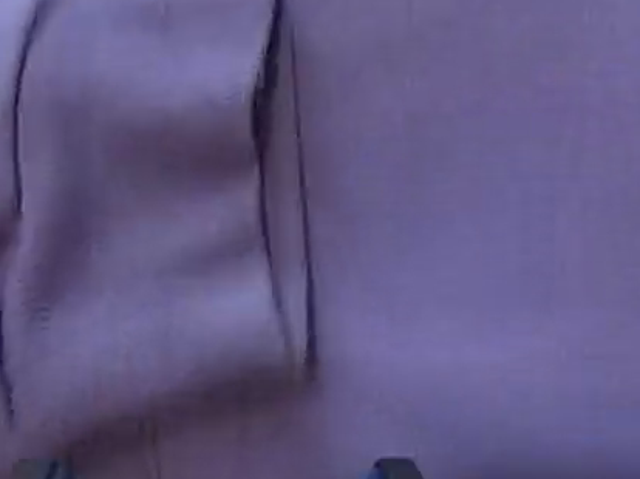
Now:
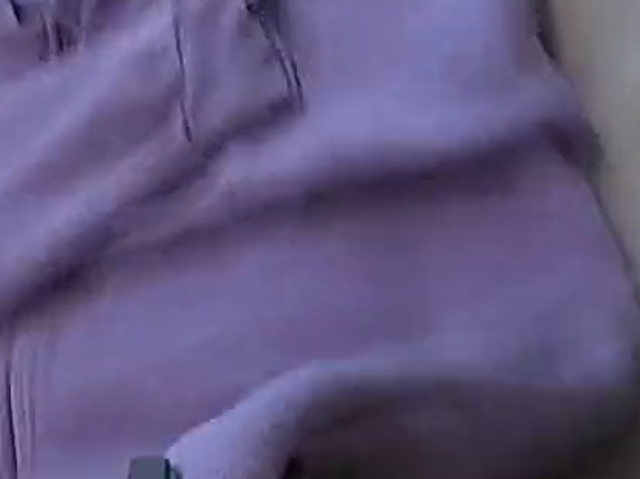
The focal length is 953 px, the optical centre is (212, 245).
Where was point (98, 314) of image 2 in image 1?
out of view
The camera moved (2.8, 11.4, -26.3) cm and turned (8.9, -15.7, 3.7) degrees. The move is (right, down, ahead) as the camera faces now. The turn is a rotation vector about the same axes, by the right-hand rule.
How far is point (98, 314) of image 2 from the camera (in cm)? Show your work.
In image 1: out of view, so can't triangulate
Depth by eye ≈ 39.9 cm
